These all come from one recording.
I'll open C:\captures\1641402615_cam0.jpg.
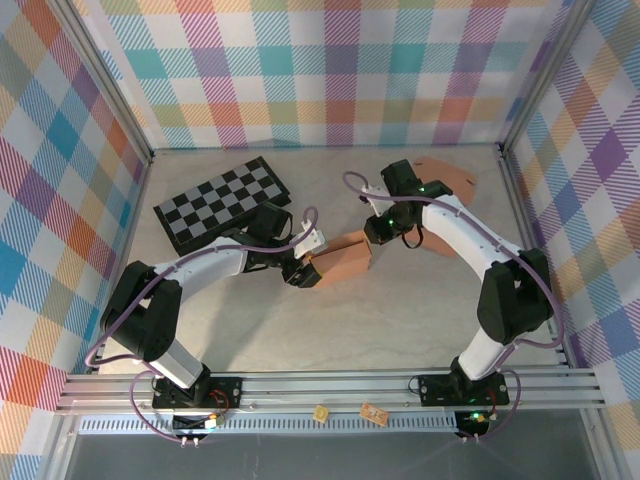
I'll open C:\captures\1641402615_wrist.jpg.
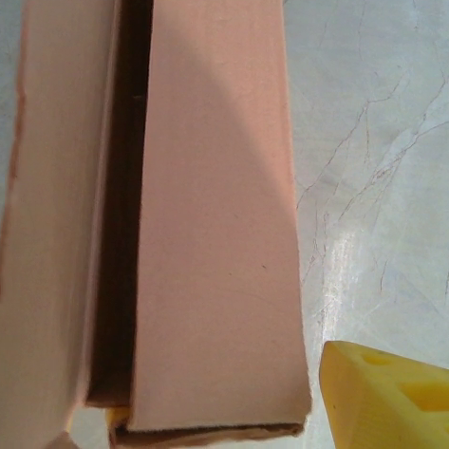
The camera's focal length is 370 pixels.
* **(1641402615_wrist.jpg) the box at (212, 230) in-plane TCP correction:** Right: 0 cm, up: 4 cm
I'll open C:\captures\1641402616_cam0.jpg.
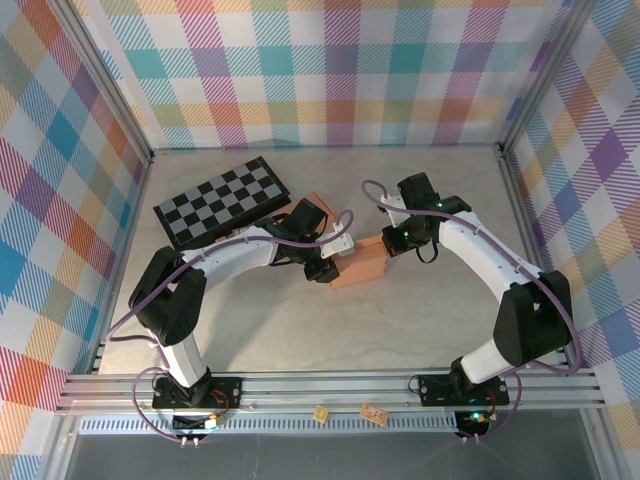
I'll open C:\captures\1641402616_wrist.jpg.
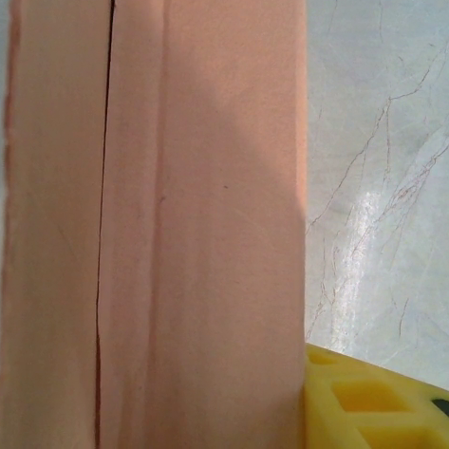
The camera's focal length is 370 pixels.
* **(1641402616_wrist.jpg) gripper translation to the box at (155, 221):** Left: 1 cm, up: 4 cm, back: 1 cm
